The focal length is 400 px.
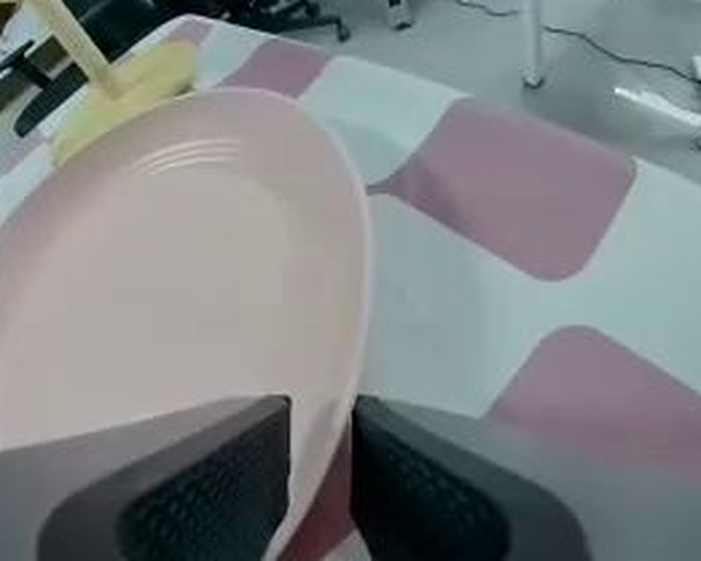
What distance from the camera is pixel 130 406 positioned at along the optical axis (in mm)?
151

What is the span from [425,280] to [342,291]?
30mm

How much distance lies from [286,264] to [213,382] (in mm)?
51

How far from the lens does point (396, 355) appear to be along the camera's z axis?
0.442 feet

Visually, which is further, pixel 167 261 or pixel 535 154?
pixel 167 261

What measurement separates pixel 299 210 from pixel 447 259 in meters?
0.057

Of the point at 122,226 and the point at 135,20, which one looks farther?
the point at 135,20

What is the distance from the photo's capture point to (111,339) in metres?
0.161

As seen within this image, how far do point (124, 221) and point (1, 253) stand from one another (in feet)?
0.252

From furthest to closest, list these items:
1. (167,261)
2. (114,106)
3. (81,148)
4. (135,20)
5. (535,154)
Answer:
(135,20) → (114,106) → (81,148) → (167,261) → (535,154)

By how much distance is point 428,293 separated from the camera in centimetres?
14.0

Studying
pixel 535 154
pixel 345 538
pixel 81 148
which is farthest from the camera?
pixel 81 148

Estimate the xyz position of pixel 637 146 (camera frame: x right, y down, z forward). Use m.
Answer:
(0.705, -0.297, 0.836)

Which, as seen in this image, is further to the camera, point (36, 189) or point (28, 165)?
point (28, 165)

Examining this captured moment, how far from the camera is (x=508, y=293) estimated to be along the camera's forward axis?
129 millimetres

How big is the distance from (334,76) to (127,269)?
152 millimetres

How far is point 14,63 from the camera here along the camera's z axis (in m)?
1.024

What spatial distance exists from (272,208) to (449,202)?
0.225ft

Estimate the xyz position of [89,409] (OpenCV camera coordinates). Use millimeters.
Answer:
(-109, 59, 154)

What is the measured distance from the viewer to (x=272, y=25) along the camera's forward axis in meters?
1.423

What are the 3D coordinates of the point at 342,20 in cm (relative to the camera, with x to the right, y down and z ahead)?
(-2.6, -113.0, 153.1)

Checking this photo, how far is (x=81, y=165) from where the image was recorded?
0.194 metres

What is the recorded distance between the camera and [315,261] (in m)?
0.140
